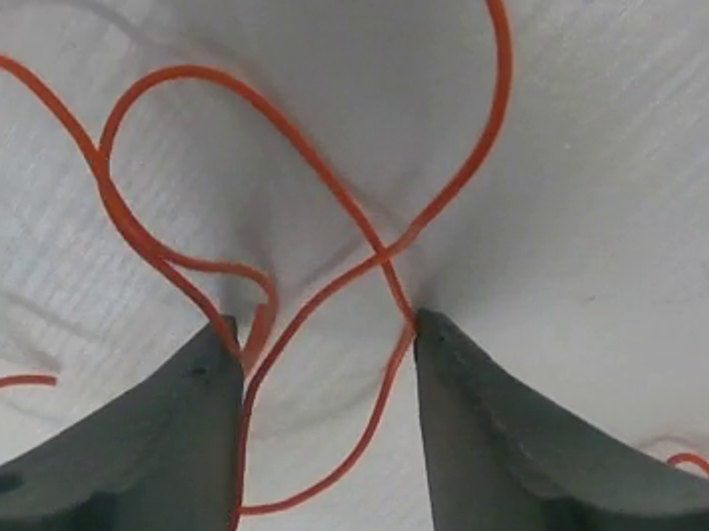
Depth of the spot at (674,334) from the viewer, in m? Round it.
0.16 meters
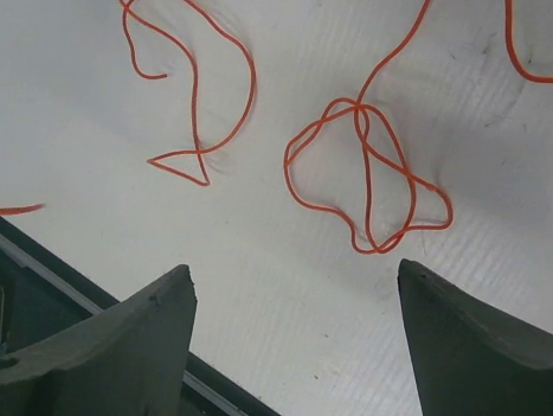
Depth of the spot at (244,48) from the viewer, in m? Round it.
0.24 meters
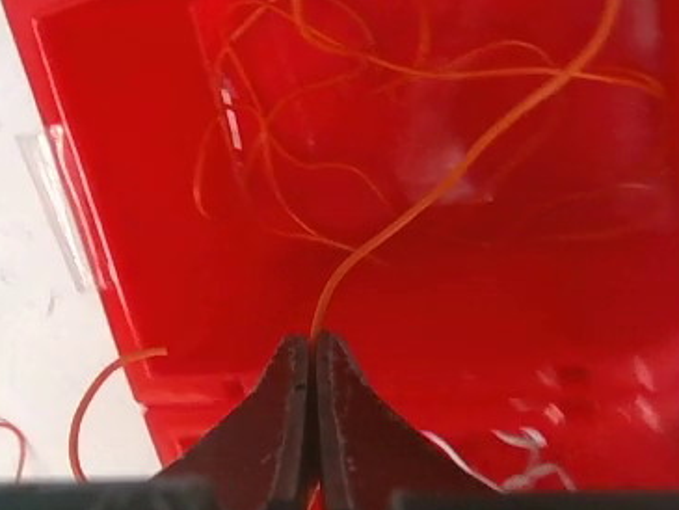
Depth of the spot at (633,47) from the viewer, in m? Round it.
0.20 meters
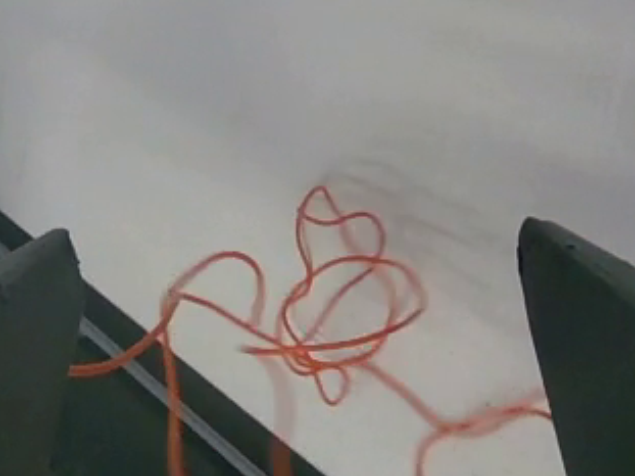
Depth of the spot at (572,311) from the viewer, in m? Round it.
0.12 meters
